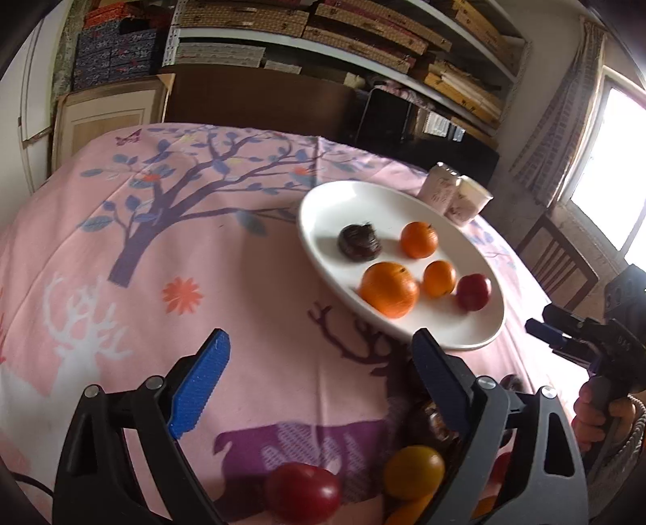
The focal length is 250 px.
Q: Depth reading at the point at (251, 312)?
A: The estimated depth of the point at (251, 312) from the camera is 174mm.
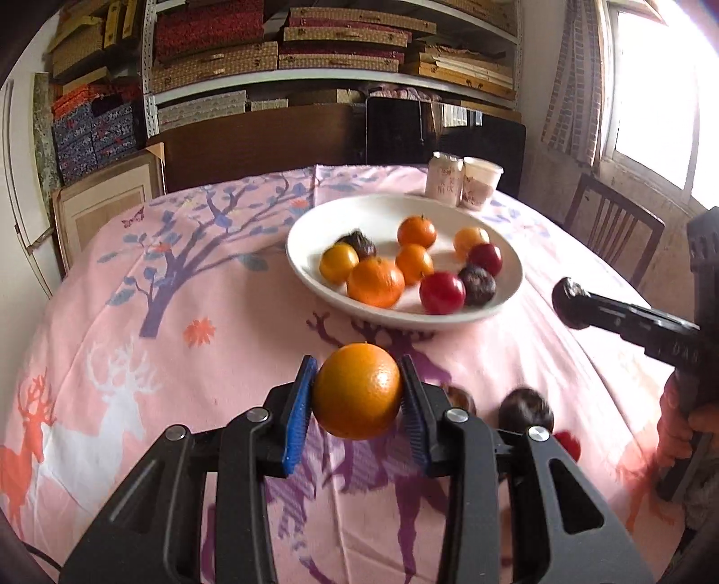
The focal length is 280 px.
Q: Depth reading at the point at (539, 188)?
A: The estimated depth of the point at (539, 188) from the camera is 1270mm.
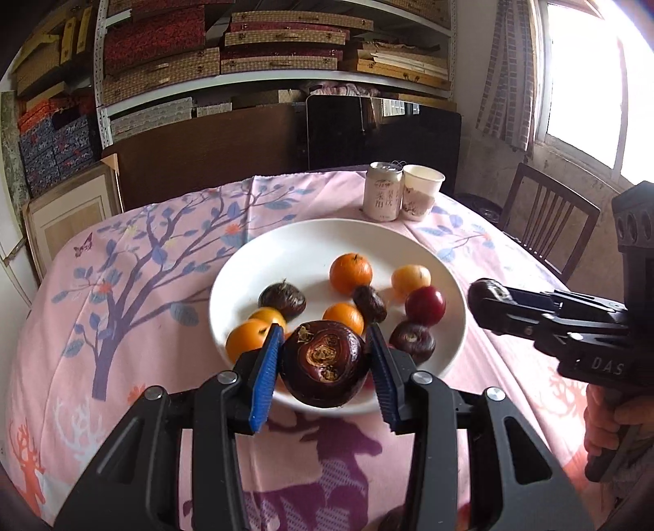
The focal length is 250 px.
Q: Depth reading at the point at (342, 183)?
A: The estimated depth of the point at (342, 183) from the camera is 526mm.
